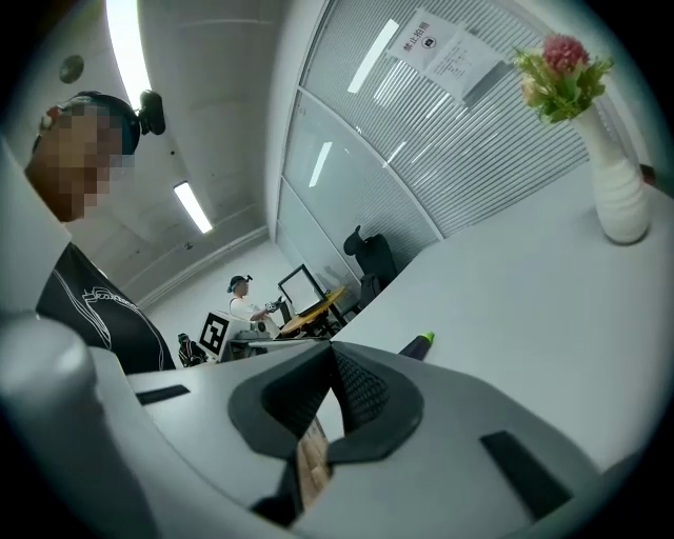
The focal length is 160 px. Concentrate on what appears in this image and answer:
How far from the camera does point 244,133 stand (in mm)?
2063

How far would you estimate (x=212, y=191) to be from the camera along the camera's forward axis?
2621 millimetres

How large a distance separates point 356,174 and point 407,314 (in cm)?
108.2

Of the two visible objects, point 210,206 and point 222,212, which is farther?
point 222,212

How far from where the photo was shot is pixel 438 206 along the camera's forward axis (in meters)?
0.805

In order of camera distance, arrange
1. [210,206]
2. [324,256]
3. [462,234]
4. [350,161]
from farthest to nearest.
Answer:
[210,206] → [324,256] → [350,161] → [462,234]

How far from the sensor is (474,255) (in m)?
0.449

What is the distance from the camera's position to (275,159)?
5.932 feet

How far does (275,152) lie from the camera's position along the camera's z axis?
1.712 m

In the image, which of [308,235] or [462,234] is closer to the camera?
[462,234]

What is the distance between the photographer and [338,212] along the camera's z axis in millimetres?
1539

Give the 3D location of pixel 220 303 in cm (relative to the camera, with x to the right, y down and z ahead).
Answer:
(-275.6, 90.6, 327.1)

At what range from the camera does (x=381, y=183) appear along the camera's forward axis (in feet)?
3.323

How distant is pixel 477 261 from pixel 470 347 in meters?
0.329

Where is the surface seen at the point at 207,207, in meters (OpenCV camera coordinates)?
(-2.850, -1.294, 2.871)

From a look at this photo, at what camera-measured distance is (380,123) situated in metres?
0.759

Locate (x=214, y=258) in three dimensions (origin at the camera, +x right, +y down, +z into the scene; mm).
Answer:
(-2758, -169, 3100)

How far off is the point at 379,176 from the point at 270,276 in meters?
3.516

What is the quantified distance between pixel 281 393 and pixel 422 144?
3.497ft

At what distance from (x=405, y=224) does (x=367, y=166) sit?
49.7 centimetres

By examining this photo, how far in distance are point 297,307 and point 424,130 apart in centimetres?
186.5

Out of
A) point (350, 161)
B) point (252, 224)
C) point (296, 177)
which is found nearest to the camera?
point (350, 161)

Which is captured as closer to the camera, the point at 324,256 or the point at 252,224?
the point at 324,256
